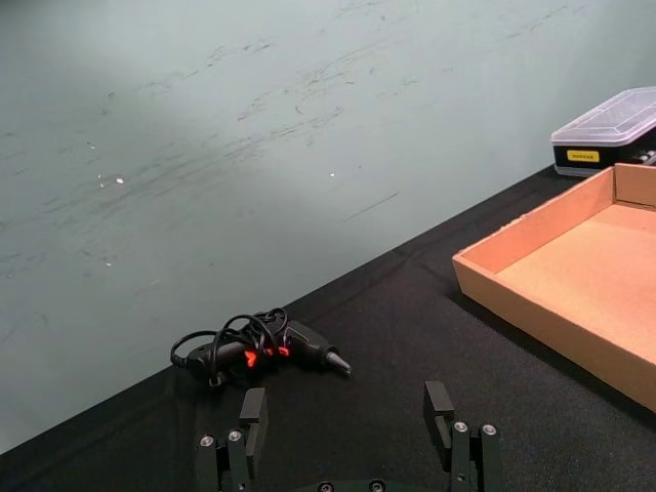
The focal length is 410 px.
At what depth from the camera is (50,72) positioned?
22.06 inches

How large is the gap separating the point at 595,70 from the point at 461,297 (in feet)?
2.480

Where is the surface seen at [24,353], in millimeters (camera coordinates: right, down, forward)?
(-507, 188, 664)

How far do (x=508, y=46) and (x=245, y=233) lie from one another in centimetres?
60.2

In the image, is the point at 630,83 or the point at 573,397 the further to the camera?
the point at 630,83

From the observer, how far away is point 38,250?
0.624m

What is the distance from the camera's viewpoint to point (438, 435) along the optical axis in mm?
159

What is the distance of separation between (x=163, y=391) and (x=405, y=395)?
0.250 metres

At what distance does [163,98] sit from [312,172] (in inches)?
10.36

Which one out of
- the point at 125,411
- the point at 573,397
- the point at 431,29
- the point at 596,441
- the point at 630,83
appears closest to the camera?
the point at 596,441

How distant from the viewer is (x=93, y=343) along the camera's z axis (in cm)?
69.3

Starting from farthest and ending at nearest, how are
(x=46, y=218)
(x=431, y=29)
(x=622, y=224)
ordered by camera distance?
(x=431, y=29) → (x=46, y=218) → (x=622, y=224)

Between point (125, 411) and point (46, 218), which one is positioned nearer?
point (125, 411)

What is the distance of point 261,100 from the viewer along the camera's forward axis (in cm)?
65.4

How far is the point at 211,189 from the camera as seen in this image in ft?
2.207

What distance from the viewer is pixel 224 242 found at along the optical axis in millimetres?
706

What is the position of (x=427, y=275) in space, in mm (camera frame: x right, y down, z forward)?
(100, 36, 414)

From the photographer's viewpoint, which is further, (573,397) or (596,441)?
(573,397)

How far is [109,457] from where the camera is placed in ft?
1.140

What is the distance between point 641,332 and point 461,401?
0.125 m

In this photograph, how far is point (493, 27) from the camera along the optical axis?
735mm

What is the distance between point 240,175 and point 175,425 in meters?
0.425

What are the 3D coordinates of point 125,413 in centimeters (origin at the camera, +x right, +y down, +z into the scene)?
(-20.0, 17.0, 39.3)
